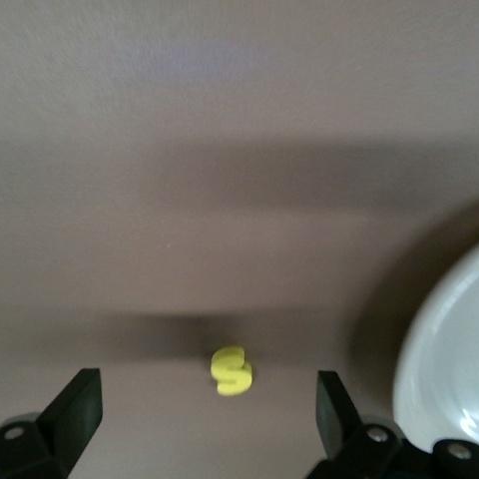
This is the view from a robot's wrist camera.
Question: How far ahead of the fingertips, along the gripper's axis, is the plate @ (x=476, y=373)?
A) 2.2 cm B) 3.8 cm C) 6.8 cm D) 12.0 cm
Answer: B

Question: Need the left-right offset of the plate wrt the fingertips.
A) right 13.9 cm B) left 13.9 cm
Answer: A

